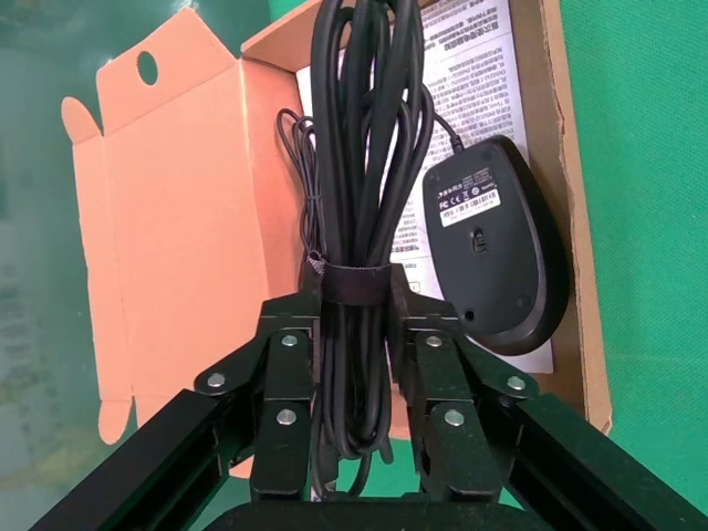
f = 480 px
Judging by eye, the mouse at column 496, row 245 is 0.233 meters from the camera.
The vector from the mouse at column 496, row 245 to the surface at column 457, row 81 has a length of 0.090 meters.
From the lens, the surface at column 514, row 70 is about 0.238 meters away.
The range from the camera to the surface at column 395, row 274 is 0.157 meters.
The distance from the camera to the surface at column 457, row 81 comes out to 0.255 meters.
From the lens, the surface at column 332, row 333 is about 0.153 meters away.
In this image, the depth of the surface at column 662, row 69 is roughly 0.210 meters.
